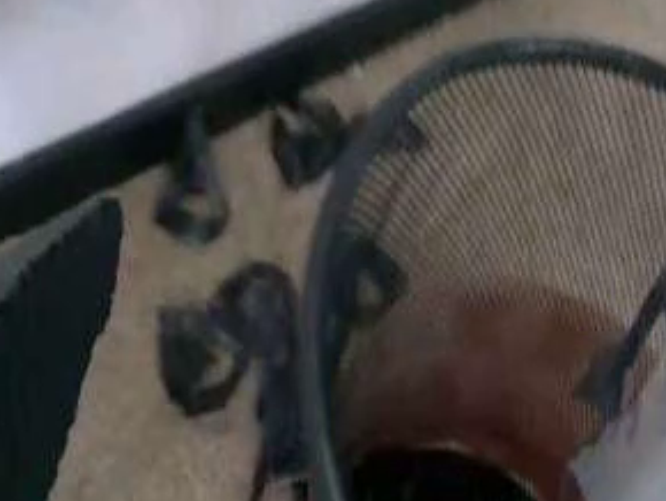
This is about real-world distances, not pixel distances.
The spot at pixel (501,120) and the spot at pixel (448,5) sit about 0.375 meters from each other.
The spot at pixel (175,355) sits 0.501 meters from the camera.
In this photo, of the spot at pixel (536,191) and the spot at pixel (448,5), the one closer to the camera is the spot at pixel (536,191).
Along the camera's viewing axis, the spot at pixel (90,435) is 0.470 meters out.
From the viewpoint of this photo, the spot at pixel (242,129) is 0.591 meters away.
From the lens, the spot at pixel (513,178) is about 0.337 meters away.
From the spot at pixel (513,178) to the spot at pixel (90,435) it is 0.291 meters.
